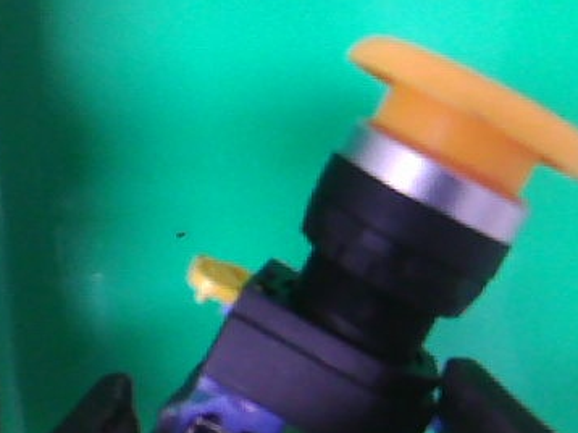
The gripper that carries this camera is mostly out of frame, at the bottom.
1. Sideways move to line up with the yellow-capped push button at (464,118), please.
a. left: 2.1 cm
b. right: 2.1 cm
b.
